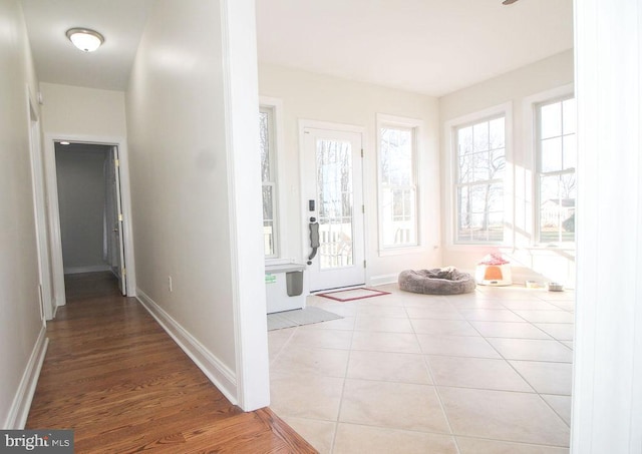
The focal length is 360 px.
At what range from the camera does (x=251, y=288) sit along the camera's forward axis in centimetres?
162

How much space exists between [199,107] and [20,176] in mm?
1206

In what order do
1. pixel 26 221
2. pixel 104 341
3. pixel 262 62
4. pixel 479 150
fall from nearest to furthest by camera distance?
pixel 26 221 < pixel 104 341 < pixel 262 62 < pixel 479 150

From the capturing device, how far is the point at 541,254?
14.0 feet

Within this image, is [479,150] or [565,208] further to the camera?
[479,150]

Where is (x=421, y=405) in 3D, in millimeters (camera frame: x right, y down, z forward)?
(461, 816, 1624)

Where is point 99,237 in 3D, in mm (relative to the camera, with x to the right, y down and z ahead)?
(-4316, 196, 6934)

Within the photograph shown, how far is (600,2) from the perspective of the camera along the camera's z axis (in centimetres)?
56

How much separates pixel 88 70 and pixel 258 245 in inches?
145

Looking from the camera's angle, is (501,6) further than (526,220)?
No

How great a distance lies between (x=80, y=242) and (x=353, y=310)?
5947mm

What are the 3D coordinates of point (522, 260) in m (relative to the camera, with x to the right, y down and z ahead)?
(2.53, 0.42, 4.47)

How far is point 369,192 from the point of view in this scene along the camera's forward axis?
471cm

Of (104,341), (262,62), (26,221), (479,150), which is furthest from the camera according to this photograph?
(479,150)

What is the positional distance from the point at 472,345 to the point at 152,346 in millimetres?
2239

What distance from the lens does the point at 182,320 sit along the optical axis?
252 cm

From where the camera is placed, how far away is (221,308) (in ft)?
5.94

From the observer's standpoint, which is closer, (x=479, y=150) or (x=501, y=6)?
(x=501, y=6)

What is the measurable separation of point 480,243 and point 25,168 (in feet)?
16.4

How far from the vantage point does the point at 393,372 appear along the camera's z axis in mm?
1987

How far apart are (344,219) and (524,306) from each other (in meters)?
2.19

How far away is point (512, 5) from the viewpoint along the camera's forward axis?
3.06m

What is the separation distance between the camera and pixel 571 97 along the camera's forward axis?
4.00 meters
